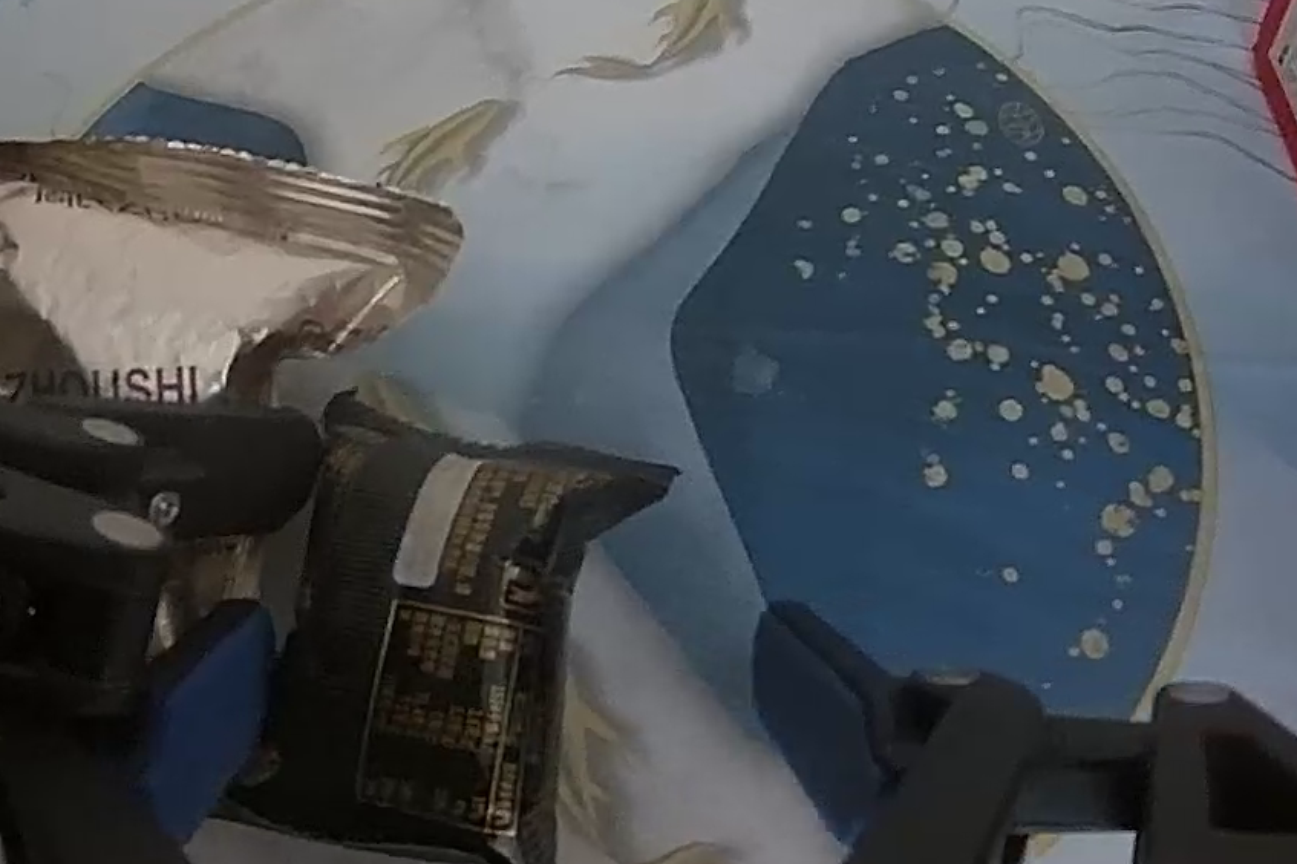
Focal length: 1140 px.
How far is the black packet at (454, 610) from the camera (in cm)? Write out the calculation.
Actual span ≈ 5.0 cm
Endpoints: (391, 854), (498, 446)
Apparent span = sqrt((498 - 391)^2 + (854 - 446)^2) = 422 px
Distance from the camera = focal length * actual span / apparent span = 1140 * 5.0 / 422 = 13.5 cm
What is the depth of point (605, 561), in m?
0.179
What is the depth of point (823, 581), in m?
0.174
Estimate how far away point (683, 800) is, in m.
0.156
